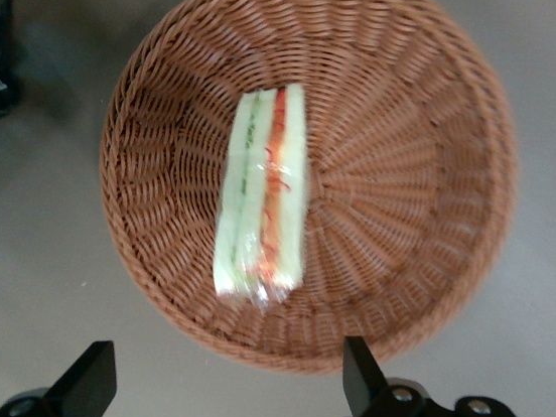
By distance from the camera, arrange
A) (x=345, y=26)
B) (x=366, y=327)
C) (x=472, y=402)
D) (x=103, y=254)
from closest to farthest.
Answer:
1. (x=472, y=402)
2. (x=345, y=26)
3. (x=366, y=327)
4. (x=103, y=254)

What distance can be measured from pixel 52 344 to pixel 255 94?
32.0 centimetres

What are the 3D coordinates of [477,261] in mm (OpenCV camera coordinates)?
(143, 38, 276)

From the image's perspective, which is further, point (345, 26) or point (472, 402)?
point (345, 26)

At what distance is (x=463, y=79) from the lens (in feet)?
0.853

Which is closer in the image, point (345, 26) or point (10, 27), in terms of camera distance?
point (345, 26)

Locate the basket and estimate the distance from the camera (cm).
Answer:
(416, 165), 30.6 cm

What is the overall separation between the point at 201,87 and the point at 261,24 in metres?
0.065

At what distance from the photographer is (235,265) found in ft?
0.799

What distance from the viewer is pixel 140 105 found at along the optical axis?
284 mm

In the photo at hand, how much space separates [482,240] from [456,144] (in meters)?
0.072

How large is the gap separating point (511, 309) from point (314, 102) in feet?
0.814

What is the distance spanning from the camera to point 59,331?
1.274ft

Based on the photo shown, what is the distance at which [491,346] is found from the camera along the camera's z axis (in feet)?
1.134

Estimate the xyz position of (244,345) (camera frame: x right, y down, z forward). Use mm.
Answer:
(-27, 109, 309)

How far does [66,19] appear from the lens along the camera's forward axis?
320 mm

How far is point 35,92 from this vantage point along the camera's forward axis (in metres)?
0.336

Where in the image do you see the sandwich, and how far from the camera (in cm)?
(264, 196), 25.0 cm

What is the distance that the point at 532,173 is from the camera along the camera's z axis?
0.310 meters
